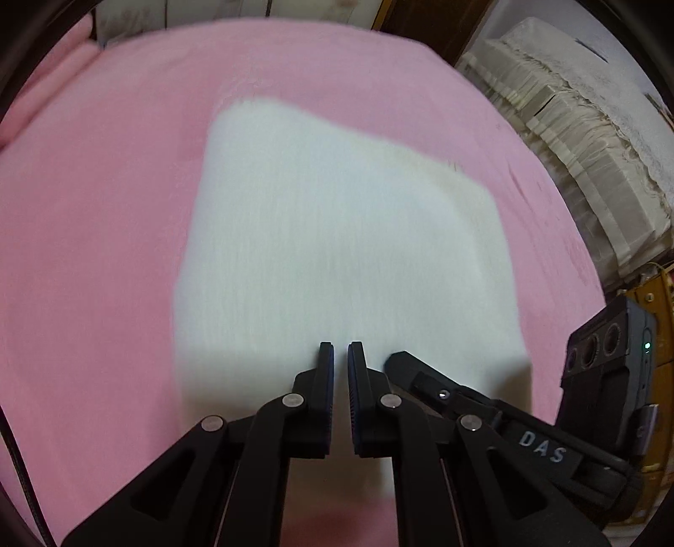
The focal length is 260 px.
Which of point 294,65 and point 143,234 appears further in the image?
point 294,65

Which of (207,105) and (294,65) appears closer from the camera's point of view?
(207,105)

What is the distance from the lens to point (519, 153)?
478 mm

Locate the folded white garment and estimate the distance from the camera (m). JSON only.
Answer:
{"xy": [337, 235], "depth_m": 0.235}

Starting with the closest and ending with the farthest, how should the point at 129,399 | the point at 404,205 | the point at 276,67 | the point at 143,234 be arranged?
the point at 129,399 → the point at 143,234 → the point at 404,205 → the point at 276,67

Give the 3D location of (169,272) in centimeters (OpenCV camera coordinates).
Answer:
(-15.2, -1.1, 20.0)

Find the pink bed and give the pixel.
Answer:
[92,210]

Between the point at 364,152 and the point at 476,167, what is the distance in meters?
0.229

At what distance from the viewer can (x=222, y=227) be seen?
227 mm

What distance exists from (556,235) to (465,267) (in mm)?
332

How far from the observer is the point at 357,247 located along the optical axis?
0.235 m

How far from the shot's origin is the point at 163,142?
0.255 metres

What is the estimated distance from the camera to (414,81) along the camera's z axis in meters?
0.496

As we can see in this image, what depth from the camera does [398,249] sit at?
0.804 feet

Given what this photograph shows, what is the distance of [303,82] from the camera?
0.378 m

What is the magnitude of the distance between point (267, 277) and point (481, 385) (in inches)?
8.81

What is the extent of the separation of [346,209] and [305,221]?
0.043m

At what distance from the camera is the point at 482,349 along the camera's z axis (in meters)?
0.226

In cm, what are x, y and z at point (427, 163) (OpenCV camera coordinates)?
(12.9, -17.1, 32.4)
